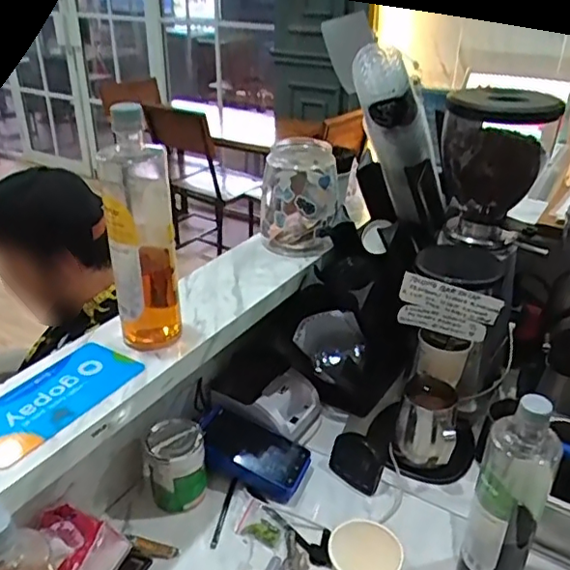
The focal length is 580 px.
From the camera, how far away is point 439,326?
0.778m

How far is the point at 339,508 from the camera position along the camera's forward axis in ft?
2.569

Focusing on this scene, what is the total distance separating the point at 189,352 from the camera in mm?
682

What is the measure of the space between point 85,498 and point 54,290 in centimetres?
41.2

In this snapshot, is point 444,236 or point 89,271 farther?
point 89,271

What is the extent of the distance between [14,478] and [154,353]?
205 mm

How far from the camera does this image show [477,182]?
2.721 feet

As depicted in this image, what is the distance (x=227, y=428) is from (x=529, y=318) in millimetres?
626

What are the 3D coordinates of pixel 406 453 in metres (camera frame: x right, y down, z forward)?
(0.182, 0.253, 0.870)

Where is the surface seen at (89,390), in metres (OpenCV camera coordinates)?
(-0.205, 0.111, 0.606)

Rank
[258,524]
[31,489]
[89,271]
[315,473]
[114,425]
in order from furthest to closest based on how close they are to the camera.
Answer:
[89,271], [315,473], [258,524], [114,425], [31,489]

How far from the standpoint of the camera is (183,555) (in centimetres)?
72.0

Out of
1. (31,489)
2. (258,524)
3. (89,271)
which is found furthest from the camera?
(89,271)

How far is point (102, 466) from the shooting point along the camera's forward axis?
0.755m

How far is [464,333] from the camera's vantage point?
77.5 cm

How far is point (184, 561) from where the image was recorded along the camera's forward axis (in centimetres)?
71.3

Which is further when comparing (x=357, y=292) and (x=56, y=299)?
(x=56, y=299)

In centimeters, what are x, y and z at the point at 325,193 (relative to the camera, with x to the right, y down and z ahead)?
(6.2, -14.0, 88.9)

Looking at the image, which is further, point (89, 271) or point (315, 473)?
point (89, 271)

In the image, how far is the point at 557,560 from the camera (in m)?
0.706

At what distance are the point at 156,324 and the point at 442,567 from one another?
458mm

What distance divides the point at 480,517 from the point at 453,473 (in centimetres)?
19.5

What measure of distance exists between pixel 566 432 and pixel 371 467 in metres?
0.260
